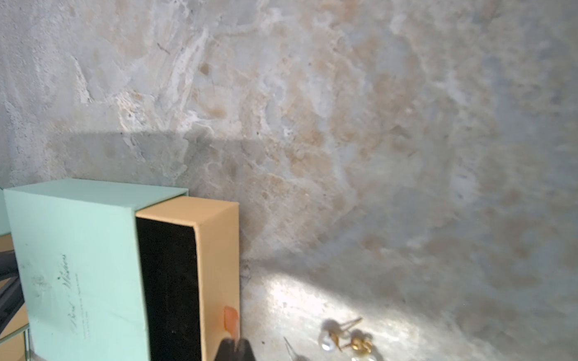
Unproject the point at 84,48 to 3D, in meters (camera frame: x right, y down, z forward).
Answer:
(-0.108, -0.066, 0.133)

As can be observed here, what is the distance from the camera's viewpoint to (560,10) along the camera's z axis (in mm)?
87

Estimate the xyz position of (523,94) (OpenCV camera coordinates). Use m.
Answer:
(0.063, -0.021, 0.091)

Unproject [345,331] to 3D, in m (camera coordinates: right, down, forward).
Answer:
(0.022, 0.057, 0.115)

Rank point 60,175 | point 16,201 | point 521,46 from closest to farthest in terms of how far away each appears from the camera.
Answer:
point 521,46 < point 16,201 < point 60,175

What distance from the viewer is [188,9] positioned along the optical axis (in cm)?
11.4

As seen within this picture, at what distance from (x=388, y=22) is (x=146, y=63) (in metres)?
0.101

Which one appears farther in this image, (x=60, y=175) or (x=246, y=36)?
(x=60, y=175)

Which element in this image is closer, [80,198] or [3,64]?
[80,198]

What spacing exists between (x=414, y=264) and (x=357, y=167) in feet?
0.121

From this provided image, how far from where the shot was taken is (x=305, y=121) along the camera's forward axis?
10.7 centimetres

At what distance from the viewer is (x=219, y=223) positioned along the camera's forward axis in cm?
10.0

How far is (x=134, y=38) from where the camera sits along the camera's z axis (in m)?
0.124

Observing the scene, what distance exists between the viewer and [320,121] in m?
0.106

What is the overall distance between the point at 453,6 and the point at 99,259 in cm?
14.6

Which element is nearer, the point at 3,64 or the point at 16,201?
the point at 16,201

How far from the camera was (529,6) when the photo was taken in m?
0.088

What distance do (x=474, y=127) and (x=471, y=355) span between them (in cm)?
7.0

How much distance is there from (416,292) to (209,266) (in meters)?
0.073

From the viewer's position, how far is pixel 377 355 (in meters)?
0.112

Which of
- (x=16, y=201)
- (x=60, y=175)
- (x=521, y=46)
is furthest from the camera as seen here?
(x=60, y=175)

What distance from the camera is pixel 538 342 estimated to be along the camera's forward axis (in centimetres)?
9.8

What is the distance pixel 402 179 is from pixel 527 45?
43 mm
